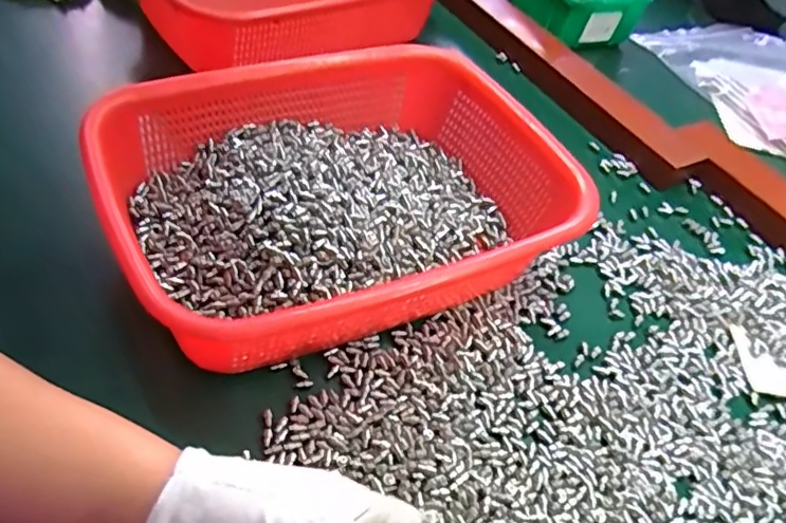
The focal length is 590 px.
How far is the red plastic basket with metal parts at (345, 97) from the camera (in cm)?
38.5
